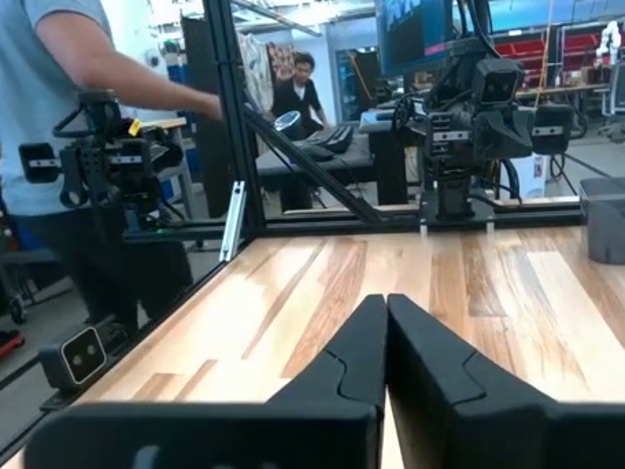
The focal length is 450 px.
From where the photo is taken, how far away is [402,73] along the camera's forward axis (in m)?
1.31

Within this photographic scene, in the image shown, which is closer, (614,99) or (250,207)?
(250,207)

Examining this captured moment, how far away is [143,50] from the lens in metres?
4.10

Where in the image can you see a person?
(37, 126)

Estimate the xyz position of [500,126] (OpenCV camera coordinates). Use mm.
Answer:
(238, -136, 547)

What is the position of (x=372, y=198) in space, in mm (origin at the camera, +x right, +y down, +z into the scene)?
(156, -93, 1144)

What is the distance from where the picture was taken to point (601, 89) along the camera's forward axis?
4406mm

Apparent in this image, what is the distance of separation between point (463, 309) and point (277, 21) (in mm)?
4769

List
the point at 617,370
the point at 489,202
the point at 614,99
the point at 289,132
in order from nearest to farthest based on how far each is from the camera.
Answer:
the point at 617,370 → the point at 489,202 → the point at 289,132 → the point at 614,99

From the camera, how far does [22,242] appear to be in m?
2.43

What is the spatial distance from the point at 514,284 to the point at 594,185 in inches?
10.02

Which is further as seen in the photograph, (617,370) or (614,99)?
(614,99)

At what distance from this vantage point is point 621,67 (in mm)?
4305

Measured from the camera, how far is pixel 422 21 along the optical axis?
1.12 m

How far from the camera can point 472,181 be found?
0.72m

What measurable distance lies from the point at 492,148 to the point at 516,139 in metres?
0.03

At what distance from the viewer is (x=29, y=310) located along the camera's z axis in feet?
8.39

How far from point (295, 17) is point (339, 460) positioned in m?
5.06
